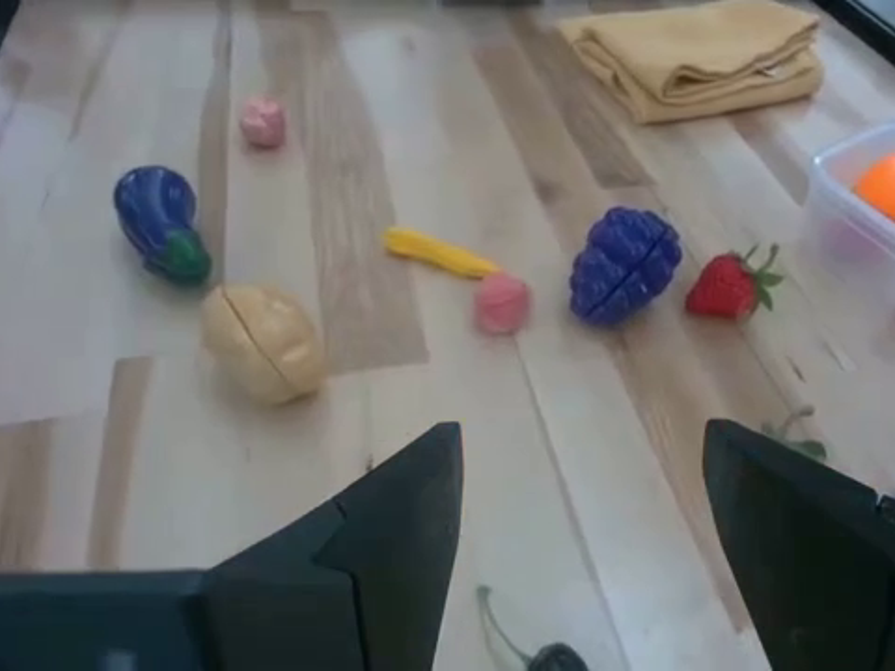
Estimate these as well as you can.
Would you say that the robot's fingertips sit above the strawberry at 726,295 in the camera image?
No
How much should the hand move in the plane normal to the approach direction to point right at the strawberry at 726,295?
Right: 9.2 cm, down: 3.3 cm
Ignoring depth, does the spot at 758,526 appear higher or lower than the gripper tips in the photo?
Lower
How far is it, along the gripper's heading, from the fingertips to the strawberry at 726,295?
About 20.8 cm
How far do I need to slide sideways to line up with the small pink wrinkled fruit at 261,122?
Left: 17.1 cm
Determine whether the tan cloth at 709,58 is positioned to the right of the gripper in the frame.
Yes
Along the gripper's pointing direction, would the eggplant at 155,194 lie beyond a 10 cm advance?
Yes
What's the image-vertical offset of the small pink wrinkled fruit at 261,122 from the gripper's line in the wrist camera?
Up: 5.1 cm
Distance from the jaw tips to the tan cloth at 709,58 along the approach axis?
About 40.7 cm
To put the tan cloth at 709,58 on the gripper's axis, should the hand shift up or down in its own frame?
Up
